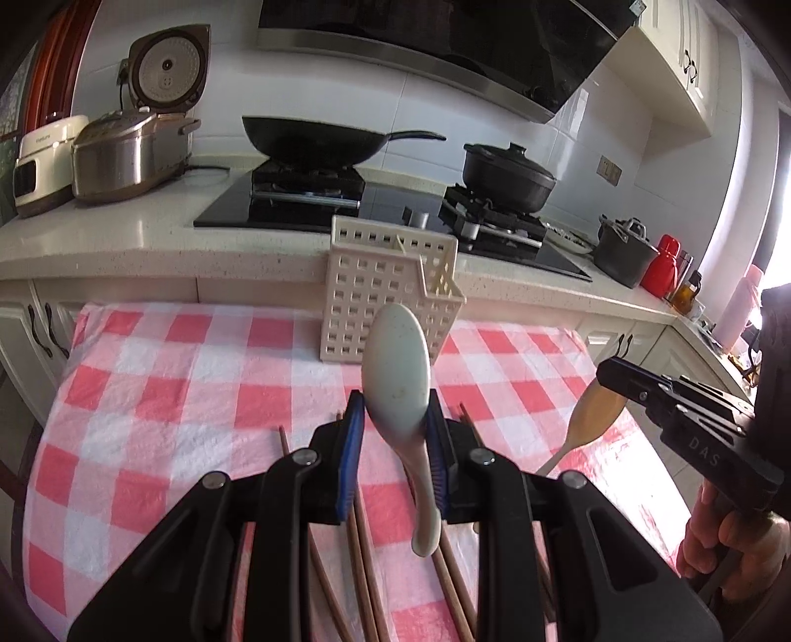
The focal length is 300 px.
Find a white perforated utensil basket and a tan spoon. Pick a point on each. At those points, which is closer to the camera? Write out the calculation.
White perforated utensil basket: at (380, 263), depth ≈ 27.7 cm
Tan spoon: at (599, 406), depth ≈ 16.5 cm
Comparison: 16.5 < 27.7
Closer: tan spoon
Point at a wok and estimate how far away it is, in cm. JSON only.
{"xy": [292, 141], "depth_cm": 42.0}
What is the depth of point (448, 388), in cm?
35.9
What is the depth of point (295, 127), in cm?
39.3
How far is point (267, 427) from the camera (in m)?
0.257
